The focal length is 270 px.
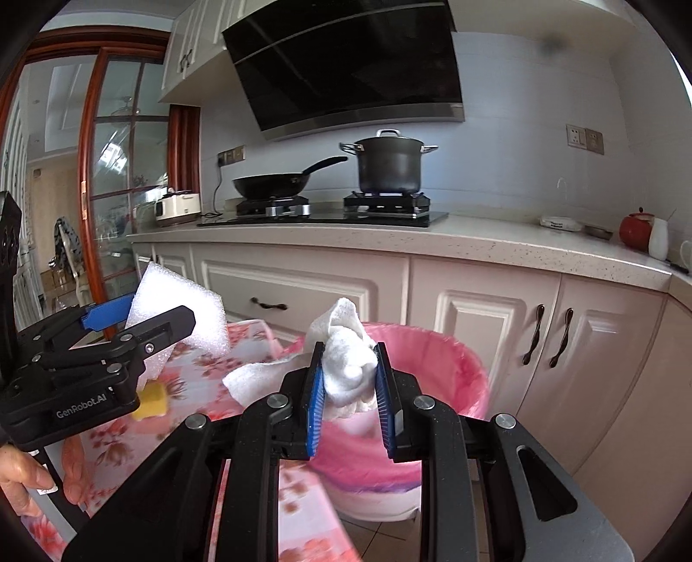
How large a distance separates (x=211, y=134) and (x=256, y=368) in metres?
1.835

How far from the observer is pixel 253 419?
68 mm

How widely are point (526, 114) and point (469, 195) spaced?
1.408ft

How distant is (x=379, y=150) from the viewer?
0.650 meters

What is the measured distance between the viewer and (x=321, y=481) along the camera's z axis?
0.223m

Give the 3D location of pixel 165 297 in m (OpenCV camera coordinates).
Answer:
(-0.122, 0.008, 0.148)

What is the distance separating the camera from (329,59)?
2.375ft

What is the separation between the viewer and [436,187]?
0.946 m

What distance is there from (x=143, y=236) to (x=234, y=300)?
716 mm

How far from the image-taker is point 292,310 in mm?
674

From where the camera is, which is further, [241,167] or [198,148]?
[198,148]

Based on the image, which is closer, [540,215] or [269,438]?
[269,438]

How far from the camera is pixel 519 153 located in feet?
2.456

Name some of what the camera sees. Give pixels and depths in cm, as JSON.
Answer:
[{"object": "pink-lined trash bin", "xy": [450, 368], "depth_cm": 34.1}, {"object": "crumpled white paper towel", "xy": [348, 372], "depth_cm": 10.4}]

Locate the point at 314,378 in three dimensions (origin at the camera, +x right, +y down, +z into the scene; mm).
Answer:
(-12, 34, 93)

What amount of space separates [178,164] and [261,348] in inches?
66.28

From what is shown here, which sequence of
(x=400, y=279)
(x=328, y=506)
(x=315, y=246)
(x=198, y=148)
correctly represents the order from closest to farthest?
(x=328, y=506) < (x=400, y=279) < (x=315, y=246) < (x=198, y=148)

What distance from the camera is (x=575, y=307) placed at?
1.190ft
